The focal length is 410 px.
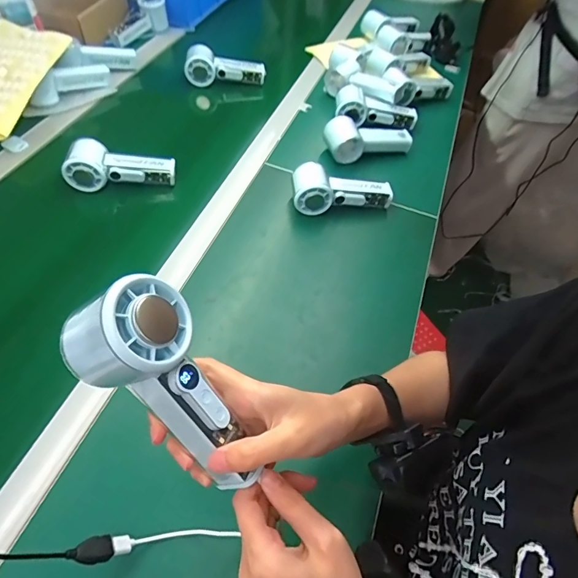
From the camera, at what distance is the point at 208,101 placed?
87.2 centimetres

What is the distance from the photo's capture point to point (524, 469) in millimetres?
270

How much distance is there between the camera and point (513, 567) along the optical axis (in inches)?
9.88

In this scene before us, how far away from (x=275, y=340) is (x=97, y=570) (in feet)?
0.898

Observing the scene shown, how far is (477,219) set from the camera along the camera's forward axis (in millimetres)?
1281

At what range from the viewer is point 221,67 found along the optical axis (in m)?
0.824

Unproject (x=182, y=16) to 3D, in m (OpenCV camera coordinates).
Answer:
(-0.253, -0.649, 0.970)

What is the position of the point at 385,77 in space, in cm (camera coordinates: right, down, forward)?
(18.8, -41.5, 80.0)

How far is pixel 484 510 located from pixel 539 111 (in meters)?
0.940

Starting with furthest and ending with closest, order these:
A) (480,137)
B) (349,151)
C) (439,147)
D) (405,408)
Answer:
(480,137), (439,147), (349,151), (405,408)

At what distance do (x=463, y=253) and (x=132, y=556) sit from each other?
1.371 meters

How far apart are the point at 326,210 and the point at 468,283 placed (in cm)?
116.3

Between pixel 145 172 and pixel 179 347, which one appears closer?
pixel 179 347

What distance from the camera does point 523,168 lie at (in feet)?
3.617

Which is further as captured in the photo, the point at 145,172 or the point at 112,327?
the point at 145,172

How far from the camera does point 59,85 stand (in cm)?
74.8

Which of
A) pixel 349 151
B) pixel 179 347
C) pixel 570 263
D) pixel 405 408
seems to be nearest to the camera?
pixel 179 347

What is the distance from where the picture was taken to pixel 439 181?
2.672 feet

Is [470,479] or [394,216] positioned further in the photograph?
[394,216]

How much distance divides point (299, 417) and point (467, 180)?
3.563ft

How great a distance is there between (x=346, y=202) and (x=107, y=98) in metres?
0.531

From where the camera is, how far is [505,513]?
0.908ft

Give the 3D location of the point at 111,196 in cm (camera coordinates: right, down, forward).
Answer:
(-28.6, -14.9, 65.5)
